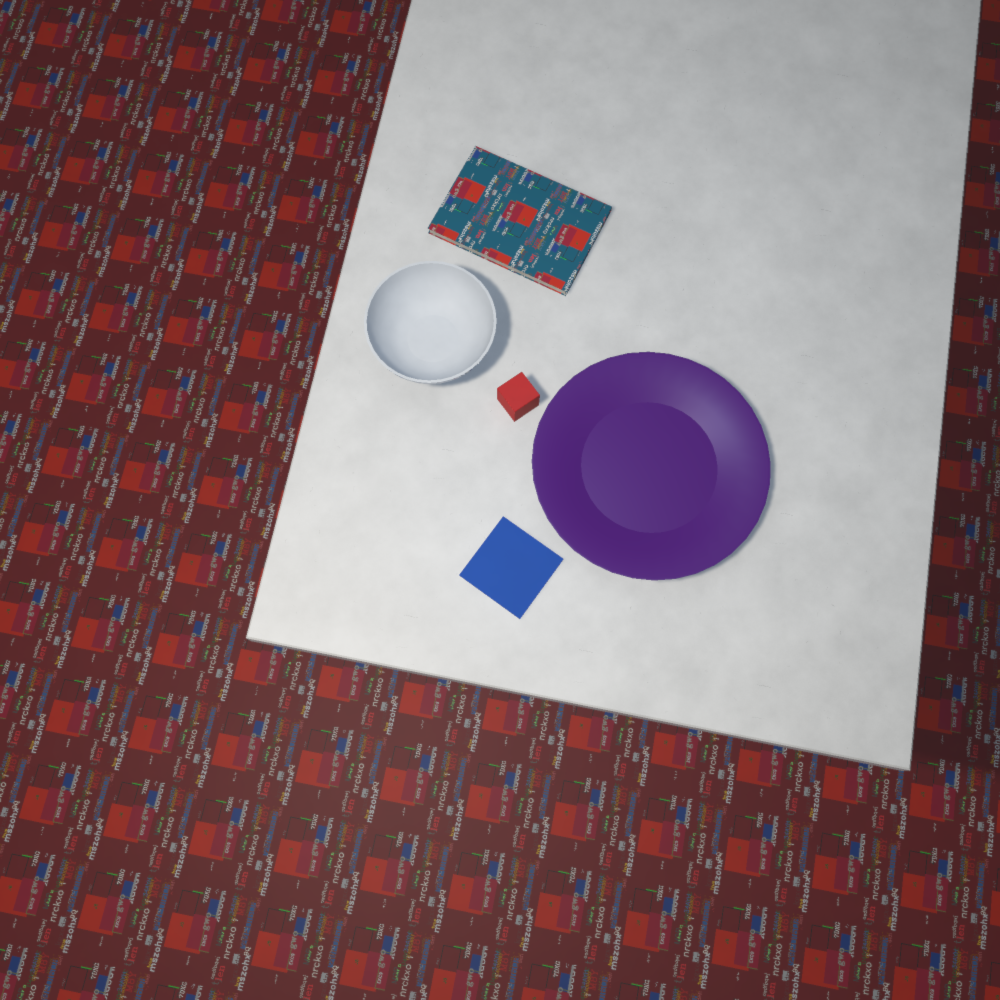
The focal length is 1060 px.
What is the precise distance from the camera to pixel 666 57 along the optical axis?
135.2cm

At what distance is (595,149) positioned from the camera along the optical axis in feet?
4.32

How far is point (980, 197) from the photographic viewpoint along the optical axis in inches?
87.05

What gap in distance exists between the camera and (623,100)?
52.56 inches

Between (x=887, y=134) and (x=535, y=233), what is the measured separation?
18.37 inches

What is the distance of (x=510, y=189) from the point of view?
4.225ft

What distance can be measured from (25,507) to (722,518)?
1437 mm

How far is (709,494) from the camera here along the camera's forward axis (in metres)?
1.20

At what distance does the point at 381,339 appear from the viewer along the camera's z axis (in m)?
1.22

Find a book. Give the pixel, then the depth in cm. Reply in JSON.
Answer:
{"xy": [520, 220], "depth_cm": 127.7}

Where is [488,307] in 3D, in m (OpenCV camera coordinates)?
(-0.013, -0.221, 1.214)

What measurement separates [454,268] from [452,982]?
4.090 ft

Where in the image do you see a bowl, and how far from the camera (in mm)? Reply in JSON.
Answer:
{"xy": [430, 322], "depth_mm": 1250}

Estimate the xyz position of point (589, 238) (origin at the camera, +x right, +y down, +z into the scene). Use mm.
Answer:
(108, -315, 1271)

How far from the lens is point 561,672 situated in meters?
1.15

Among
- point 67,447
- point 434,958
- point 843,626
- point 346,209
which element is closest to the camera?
point 843,626

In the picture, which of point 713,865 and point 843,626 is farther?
point 713,865

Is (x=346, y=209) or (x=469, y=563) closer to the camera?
(x=469, y=563)

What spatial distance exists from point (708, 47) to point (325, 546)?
80.3 centimetres
